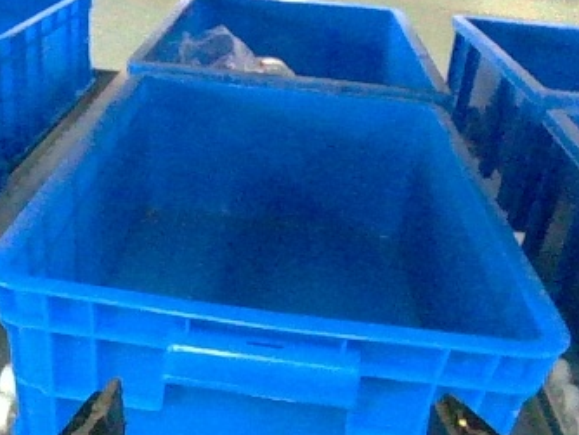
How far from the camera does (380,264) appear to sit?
2.433 ft

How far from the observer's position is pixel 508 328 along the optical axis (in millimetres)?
428

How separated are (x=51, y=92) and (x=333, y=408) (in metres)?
0.761

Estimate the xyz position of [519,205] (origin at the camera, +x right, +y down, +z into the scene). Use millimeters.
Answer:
(255, -13, 813)

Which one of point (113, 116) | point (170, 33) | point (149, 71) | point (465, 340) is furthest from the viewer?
point (170, 33)

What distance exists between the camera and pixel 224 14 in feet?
3.806

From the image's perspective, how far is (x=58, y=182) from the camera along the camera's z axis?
0.472m

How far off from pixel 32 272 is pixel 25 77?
546 mm

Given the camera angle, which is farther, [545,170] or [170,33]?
[170,33]

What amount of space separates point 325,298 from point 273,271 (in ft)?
0.211

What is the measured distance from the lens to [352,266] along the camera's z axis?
2.405 feet

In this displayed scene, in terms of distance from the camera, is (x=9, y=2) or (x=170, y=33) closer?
(x=170, y=33)

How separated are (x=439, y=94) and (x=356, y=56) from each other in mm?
442

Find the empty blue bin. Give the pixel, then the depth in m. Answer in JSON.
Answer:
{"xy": [281, 243], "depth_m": 0.757}

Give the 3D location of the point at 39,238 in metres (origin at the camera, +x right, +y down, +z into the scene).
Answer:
(-0.156, 0.013, 0.422)

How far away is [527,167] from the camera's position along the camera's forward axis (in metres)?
0.795

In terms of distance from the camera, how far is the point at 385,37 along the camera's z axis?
3.782 ft

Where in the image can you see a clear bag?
(226,52)

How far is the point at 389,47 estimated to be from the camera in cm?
112.0
